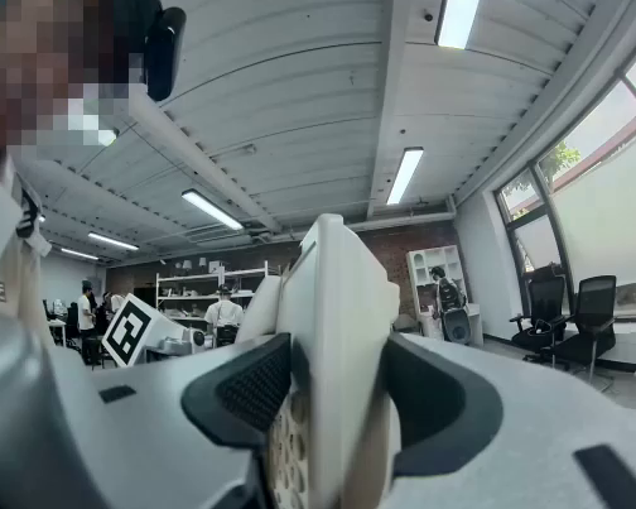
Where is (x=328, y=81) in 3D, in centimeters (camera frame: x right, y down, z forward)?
(5.8, -137.7, 117.6)

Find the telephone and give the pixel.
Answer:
(333,341)

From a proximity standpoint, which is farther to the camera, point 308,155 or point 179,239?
point 179,239

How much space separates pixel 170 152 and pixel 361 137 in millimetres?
2138

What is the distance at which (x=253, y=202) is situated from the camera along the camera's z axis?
2966mm

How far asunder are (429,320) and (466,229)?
6.683 ft

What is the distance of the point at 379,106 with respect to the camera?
1.417m

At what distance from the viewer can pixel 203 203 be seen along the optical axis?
7.067 feet

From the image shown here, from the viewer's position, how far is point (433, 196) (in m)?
3.266

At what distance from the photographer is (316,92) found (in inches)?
50.41

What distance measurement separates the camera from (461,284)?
3068 mm

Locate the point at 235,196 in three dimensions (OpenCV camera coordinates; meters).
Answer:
(-1.176, -0.804, 2.517)

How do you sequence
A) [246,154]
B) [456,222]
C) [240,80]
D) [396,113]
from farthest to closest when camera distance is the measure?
[456,222]
[246,154]
[396,113]
[240,80]

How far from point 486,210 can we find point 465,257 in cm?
121.2

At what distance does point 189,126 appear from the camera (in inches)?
56.33

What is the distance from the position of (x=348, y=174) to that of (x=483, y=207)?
96.73 inches

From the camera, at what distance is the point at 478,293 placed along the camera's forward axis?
2937 millimetres

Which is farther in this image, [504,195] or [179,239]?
[179,239]
